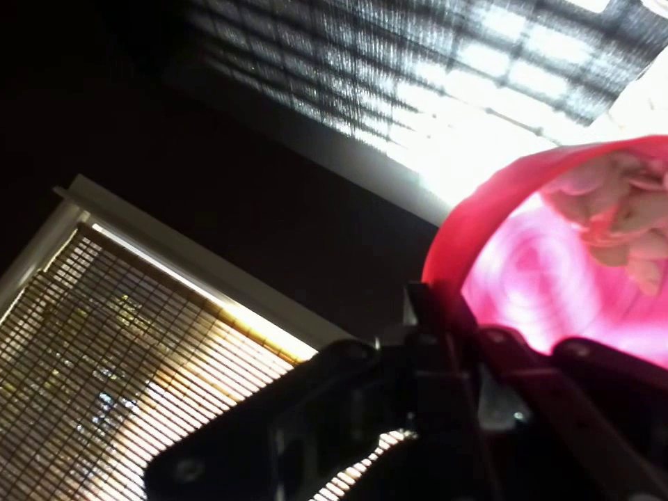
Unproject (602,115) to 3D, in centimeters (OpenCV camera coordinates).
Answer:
(22.3, -11.2, 42.1)

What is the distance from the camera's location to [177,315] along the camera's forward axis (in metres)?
1.360

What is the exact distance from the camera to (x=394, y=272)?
1282mm

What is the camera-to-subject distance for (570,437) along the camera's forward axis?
3.32 inches

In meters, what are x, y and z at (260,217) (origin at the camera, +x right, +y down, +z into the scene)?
(-0.192, -0.086, 1.341)

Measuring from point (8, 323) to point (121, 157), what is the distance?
1.743ft

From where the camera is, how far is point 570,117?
0.446 m

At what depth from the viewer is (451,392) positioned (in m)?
0.097

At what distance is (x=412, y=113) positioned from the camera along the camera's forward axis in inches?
23.02

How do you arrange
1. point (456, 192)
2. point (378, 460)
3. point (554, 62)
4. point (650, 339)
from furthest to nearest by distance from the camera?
point (456, 192), point (554, 62), point (650, 339), point (378, 460)

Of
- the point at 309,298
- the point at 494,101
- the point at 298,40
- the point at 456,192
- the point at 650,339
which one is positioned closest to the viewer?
the point at 650,339

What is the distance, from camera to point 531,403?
0.307 ft

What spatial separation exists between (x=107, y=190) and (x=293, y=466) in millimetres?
1427

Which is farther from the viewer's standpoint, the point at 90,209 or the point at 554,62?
the point at 90,209

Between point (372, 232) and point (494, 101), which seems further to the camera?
point (372, 232)

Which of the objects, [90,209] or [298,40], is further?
[90,209]

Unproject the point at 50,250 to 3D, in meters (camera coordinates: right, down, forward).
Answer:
(-0.756, 0.001, 1.377)

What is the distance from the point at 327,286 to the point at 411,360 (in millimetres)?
1184

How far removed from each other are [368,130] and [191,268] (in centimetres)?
78.8

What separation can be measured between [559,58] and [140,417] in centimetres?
127.6

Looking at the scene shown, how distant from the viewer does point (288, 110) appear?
0.774m

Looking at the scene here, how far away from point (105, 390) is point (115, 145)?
2.132 ft

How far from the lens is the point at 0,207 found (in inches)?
54.18
